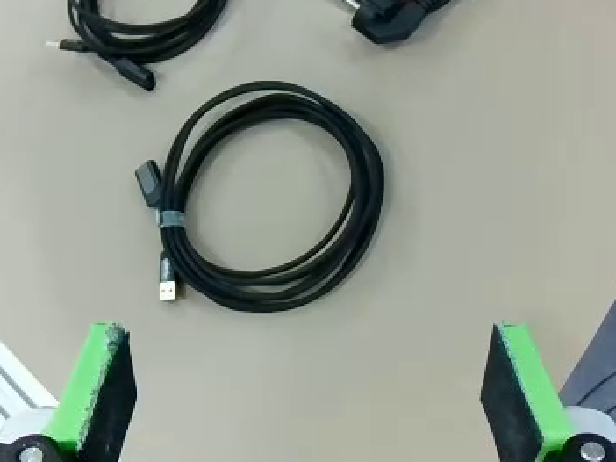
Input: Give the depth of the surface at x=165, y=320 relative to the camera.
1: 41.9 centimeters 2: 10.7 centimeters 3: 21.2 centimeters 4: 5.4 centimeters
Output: 1
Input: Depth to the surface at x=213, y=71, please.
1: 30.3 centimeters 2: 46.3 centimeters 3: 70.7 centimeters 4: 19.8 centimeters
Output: 2
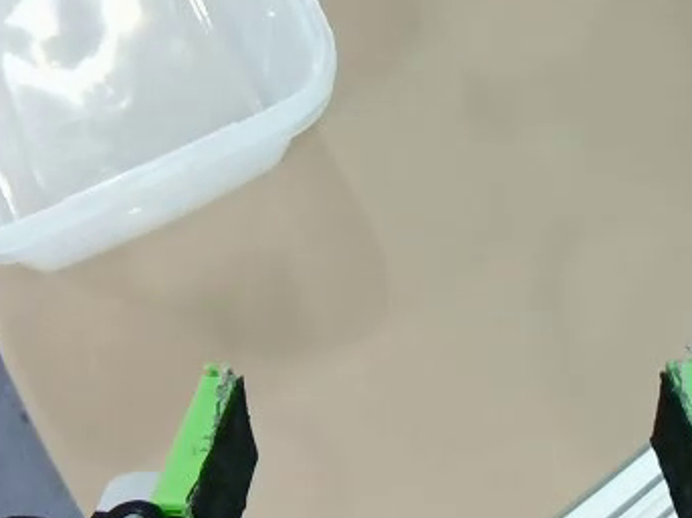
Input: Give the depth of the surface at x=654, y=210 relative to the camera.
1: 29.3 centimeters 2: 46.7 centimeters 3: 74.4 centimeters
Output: 2
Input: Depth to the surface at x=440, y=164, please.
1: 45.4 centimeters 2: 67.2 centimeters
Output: 1
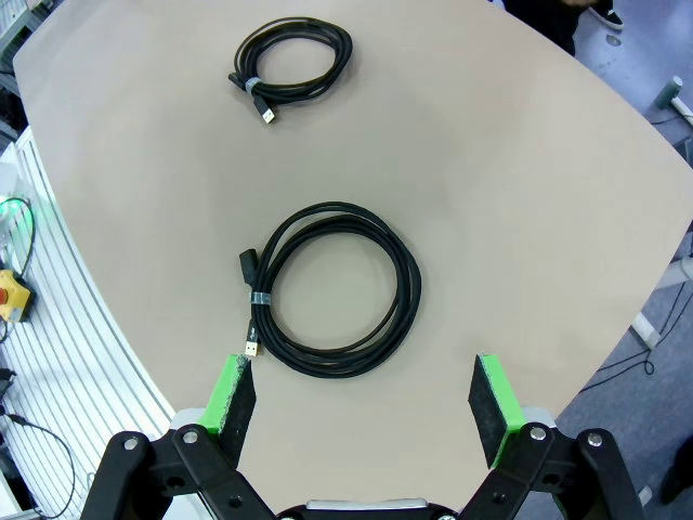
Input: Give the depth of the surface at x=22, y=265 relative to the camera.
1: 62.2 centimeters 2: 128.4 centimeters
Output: 1
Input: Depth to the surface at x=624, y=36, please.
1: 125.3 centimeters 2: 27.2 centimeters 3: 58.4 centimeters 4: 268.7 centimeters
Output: 1
